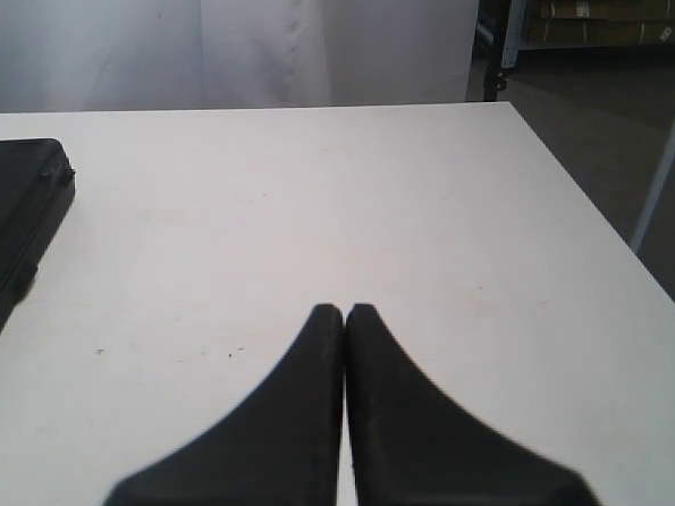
distance from camera to the spot at pixel (605, 95) (millimetres)	2698
true distance the spot at pixel (394, 62) to the spot at pixel (91, 275) (millimetres)	643
3D distance between the spot at pixel (24, 377) and the spot at pixel (34, 129) (millimetres)	374
nearest pick (the spot at pixel (303, 193), the spot at pixel (24, 377))	spot at pixel (24, 377)
distance from camera to the spot at pixel (34, 129) (millimetres)	618
camera depth of the spot at pixel (98, 112) (millimetres)	657
the spot at pixel (394, 62) distance from lens (millimetres)	902
